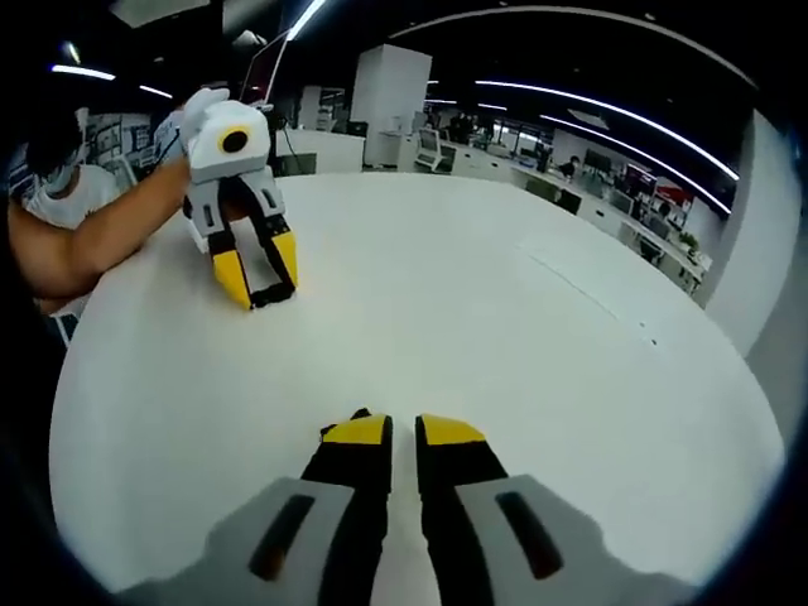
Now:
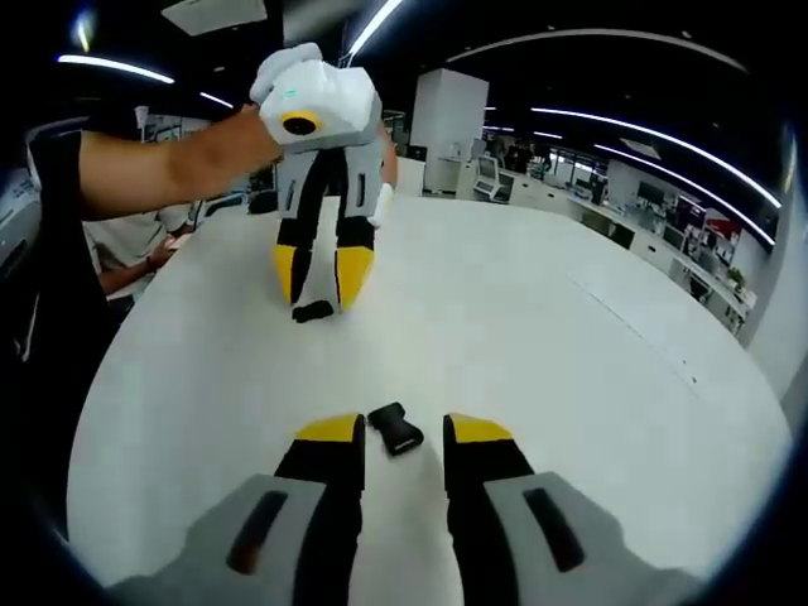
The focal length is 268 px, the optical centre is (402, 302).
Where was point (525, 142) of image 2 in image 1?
[469, 113]
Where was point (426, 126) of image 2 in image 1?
[366, 102]
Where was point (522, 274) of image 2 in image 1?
[466, 243]
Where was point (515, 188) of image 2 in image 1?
[458, 159]
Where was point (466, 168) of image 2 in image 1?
[407, 141]
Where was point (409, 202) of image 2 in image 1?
[349, 179]
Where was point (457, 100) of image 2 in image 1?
[399, 75]
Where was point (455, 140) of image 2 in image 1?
[395, 115]
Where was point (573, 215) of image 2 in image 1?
[518, 183]
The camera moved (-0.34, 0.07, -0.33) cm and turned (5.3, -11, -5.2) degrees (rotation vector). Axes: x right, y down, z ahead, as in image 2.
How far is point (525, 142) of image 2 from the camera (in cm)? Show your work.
Match in image 1: (469, 113)
Lens distortion: too large to triangulate
Depth ≈ 461.9 cm
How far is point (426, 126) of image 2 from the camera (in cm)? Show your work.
Match in image 1: (366, 102)
Lens distortion: too large to triangulate
Depth ≈ 408.5 cm
